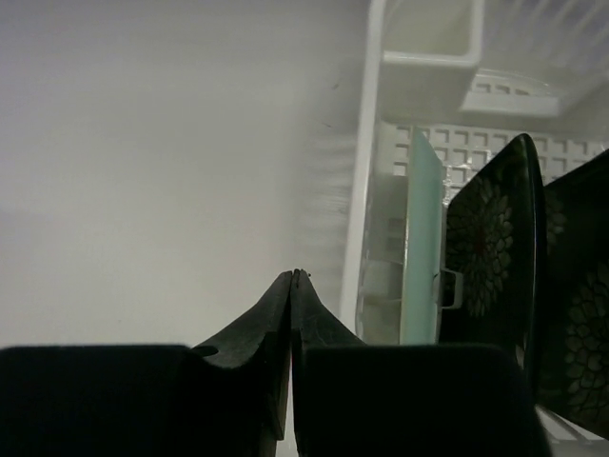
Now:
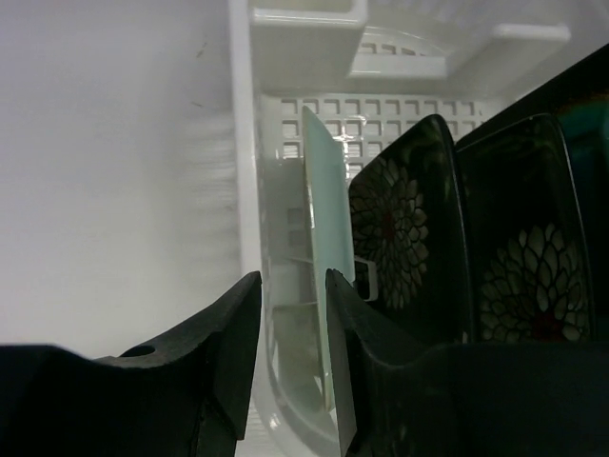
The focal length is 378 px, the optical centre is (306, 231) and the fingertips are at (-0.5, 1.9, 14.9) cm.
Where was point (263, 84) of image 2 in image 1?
[383, 113]
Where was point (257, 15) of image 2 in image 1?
[386, 56]
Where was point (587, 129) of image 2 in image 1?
out of view
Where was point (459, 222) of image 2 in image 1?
[533, 231]
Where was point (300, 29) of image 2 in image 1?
[420, 69]
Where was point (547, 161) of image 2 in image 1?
out of view
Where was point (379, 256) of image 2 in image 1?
[468, 270]
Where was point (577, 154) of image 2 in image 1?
out of view
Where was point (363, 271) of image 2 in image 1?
[452, 283]
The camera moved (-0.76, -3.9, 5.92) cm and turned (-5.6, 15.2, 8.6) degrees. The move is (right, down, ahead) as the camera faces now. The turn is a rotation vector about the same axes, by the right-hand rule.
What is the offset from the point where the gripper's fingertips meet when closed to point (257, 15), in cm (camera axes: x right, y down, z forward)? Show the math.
In image 1: (386, 56)
Lens distortion: small
Corrected for the turn = (386, 56) rotated by (5.6, -15.2, -8.6) degrees = (255, 8)
Disparity in y = 8 - 15 = -7 px, too small to triangulate
Estimated depth ~ 26.4 cm
Right of the camera = (x - centre x) * depth / focal length = (257 - 306) * 26.4 / 378 = -3.4 cm
Down from the camera = (y - centre y) * depth / focal length = (15 - 231) * 26.4 / 378 = -15.1 cm
From the fingertips = (right, down, depth) - fingertips = (-3.4, -15.1, 26.4) - (-0.5, 1.9, 14.9) = (-2.9, -17.0, 11.5) cm
If I closed now, would that point be between the fingertips? no
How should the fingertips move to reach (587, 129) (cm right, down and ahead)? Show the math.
In image 1: out of view, so can't triangulate
Estimated depth ~ 19.8 cm
Right of the camera ~ 15.0 cm
Down from the camera ~ -5.4 cm
From the fingertips = (right, down, depth) - fingertips = (15.0, -5.4, 19.8) - (-0.5, 1.9, 14.9) = (15.5, -7.3, 4.9) cm
If I closed now, would that point be between the fingertips? no
